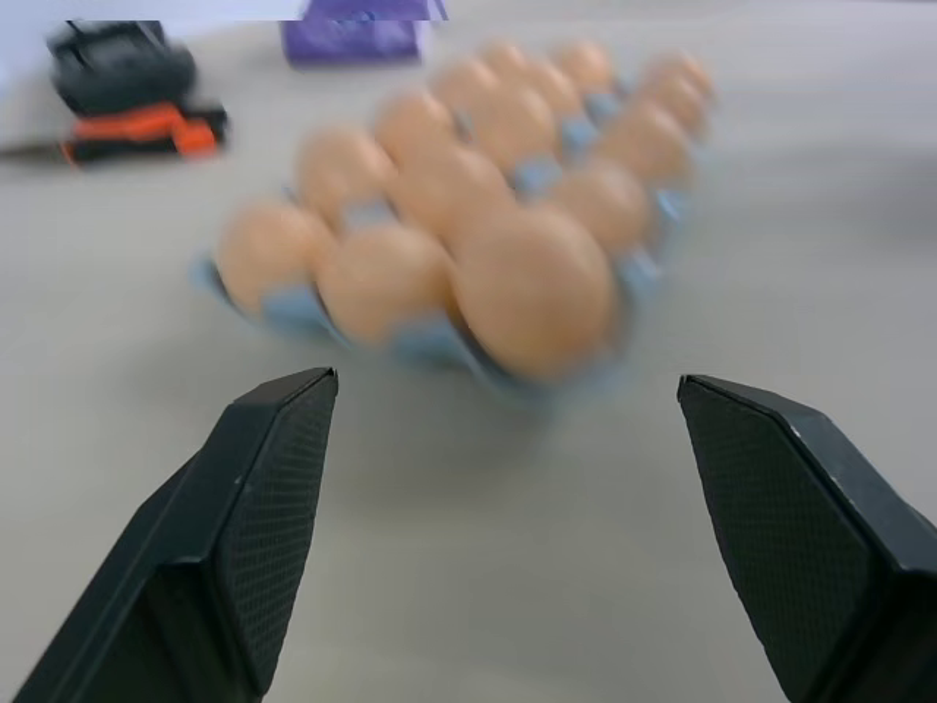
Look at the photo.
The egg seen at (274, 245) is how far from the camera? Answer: 177 mm.
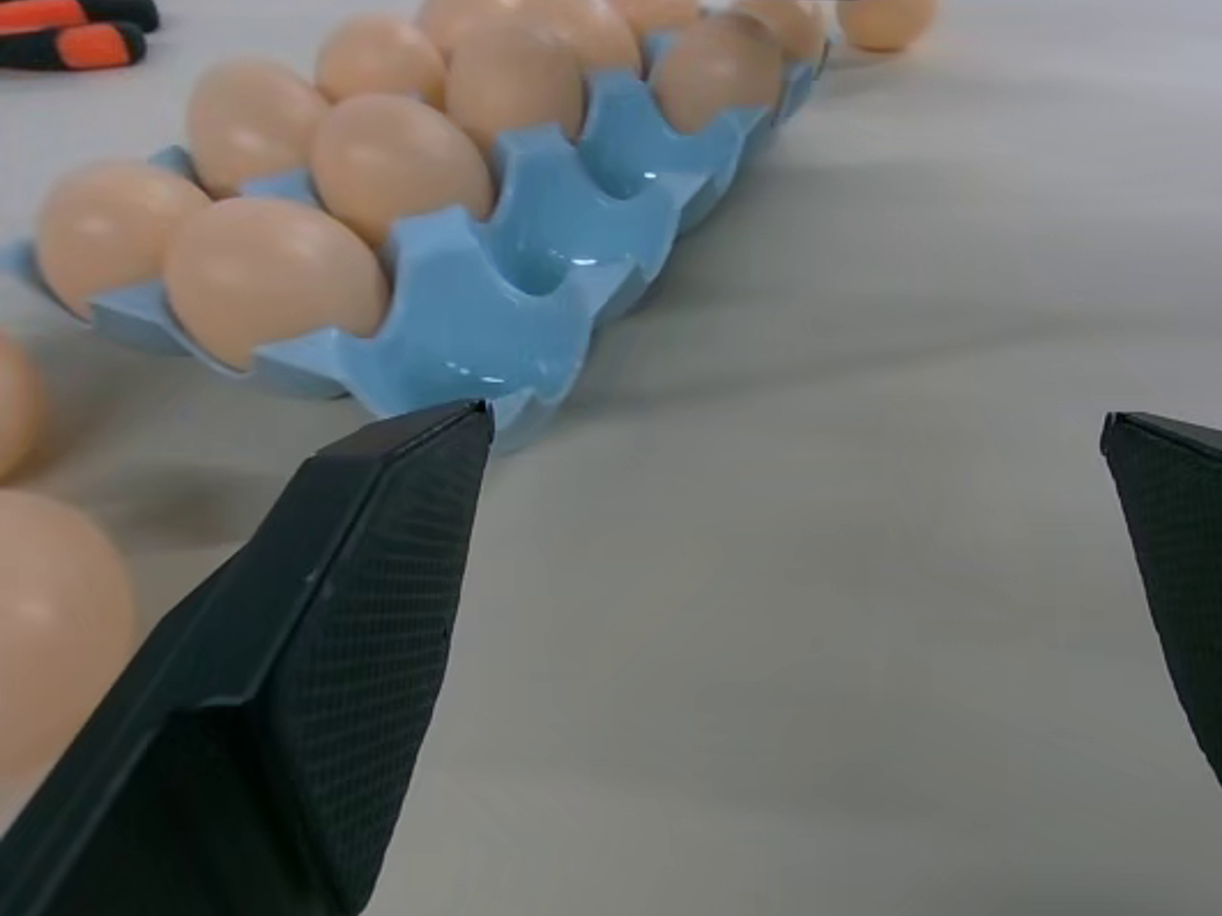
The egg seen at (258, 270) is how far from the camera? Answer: 187 mm.
